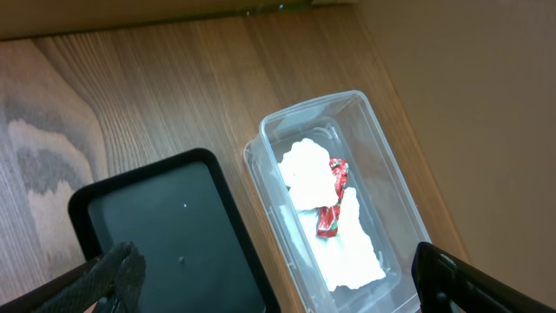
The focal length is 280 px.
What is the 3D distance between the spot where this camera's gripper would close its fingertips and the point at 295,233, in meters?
0.283

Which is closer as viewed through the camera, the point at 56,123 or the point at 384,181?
the point at 56,123

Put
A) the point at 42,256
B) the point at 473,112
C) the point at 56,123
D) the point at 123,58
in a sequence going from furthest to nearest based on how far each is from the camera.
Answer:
the point at 473,112 → the point at 123,58 → the point at 56,123 → the point at 42,256

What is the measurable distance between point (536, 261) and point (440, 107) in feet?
0.982

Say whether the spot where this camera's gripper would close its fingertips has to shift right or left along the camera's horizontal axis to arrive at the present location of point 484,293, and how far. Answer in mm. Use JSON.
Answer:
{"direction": "right", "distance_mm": 47}

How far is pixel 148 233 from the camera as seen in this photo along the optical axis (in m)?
0.382

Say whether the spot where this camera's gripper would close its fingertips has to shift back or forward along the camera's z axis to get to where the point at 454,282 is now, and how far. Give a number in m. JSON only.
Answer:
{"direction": "back", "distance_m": 0.023}

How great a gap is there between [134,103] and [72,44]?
0.395 ft

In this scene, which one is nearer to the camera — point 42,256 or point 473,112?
point 42,256

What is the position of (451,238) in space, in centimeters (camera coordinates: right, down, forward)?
(34.7, 16.4, 56.2)

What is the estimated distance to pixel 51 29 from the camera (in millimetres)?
390

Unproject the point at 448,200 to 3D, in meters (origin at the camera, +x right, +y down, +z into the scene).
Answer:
(0.347, 0.089, 0.572)

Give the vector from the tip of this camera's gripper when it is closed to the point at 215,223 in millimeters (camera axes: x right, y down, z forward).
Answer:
(-91, 64, 319)

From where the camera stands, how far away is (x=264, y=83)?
50.3cm

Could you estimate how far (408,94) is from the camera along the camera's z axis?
58.4 cm

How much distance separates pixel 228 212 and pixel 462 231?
0.474 metres

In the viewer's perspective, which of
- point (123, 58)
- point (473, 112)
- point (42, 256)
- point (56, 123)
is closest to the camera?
point (42, 256)

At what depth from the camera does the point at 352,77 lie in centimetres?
57.5

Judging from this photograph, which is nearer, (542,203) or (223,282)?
(223,282)

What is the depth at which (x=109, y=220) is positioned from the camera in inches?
14.56

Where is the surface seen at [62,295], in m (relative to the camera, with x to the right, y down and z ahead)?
(-0.048, 0.031, 0.062)

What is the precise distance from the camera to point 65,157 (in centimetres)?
37.2

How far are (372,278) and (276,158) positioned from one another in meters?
0.254

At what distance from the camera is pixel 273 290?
39.9 centimetres

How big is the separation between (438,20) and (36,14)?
1.982ft

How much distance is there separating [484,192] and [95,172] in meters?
0.633

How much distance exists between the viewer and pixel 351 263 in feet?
1.504
